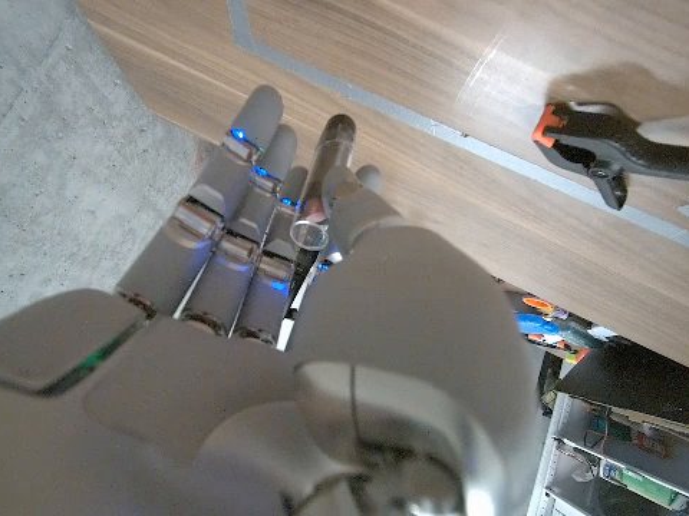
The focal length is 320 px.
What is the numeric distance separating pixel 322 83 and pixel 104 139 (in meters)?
0.385

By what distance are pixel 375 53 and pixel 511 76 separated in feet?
0.336

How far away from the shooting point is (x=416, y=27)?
0.236 meters

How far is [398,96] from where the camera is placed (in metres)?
0.298

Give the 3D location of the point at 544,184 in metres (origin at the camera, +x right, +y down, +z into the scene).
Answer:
(0.190, -0.065, 0.331)

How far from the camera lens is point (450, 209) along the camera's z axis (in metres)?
0.437

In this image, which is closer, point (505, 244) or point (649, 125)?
point (649, 125)

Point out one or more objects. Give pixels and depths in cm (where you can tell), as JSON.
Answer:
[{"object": "dark lipstick", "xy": [319, 172]}, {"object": "clamp", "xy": [633, 141], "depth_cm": 23.3}]

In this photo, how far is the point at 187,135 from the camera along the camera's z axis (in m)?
0.689

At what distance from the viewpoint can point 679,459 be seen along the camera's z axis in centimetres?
182.6

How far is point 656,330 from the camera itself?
1.711 ft

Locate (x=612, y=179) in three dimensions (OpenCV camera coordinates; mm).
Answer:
(204, -55, 271)

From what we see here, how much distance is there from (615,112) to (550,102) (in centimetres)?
3.9

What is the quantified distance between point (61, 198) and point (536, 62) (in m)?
0.579

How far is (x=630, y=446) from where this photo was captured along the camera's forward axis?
189.9 centimetres

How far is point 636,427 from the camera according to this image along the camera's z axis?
188.9cm

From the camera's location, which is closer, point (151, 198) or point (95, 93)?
point (95, 93)
